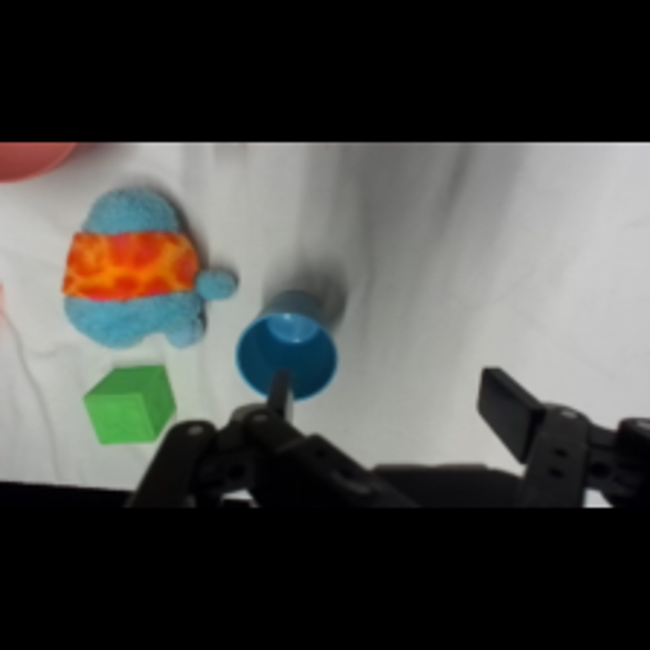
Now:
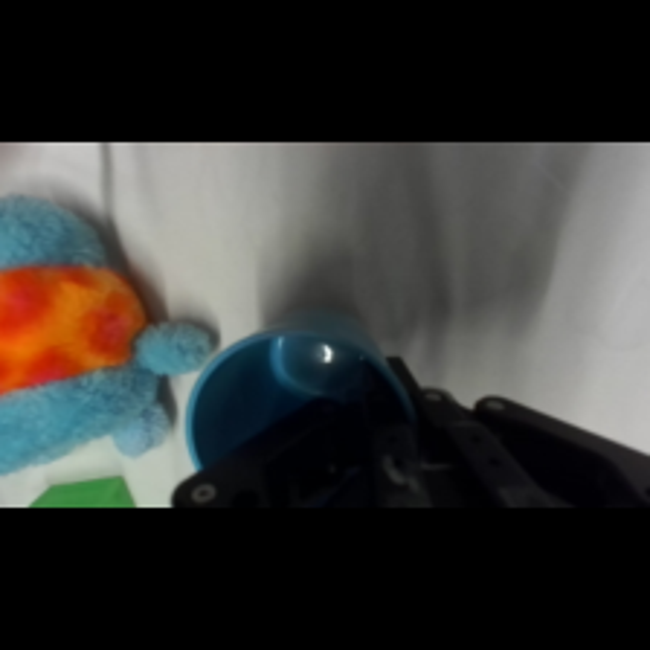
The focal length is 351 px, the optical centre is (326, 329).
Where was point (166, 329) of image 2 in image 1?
[212, 272]
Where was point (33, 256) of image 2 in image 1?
[151, 226]
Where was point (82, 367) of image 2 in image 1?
[171, 289]
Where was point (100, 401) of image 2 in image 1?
[178, 309]
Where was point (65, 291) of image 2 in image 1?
[166, 246]
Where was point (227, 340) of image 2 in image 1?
[244, 285]
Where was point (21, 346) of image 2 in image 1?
[145, 274]
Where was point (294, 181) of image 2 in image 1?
[295, 195]
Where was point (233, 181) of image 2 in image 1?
[259, 190]
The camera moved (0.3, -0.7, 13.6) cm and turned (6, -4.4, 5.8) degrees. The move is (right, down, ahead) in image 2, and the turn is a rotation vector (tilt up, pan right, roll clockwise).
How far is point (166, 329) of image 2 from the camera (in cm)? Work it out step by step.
Same point in image 1: (212, 272)
Lens distortion: small
Corrected for the turn = (212, 272) rotated by (-6, 4.4, -5.8) degrees = (239, 320)
Parallax in x = 239 - 166 = 73 px
Pixels from centre = 239 - 326 = -87 px
Depth = (focal length × move right - pixels from centre × move ahead) / parallax = (351 × 0.3 - (-87) × 13.6) / 73 = (105.3 - (-1183.2)) / 73 = 1288.5 / 73 = 17.7 cm
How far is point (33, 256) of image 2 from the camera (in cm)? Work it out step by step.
Same point in image 1: (151, 226)
Lens distortion: small
Corrected for the turn = (151, 226) rotated by (-6, 4.4, -5.8) degrees = (180, 283)
Parallax in x = 180 - 33 = 147 px
Pixels from centre = 180 - 326 = -146 px
Depth = (focal length × move right - pixels from centre × move ahead) / parallax = (351 × 0.3 - (-146) × 13.6) / 147 = (105.3 - (-1985.6)) / 147 = 2090.9 / 147 = 14.2 cm
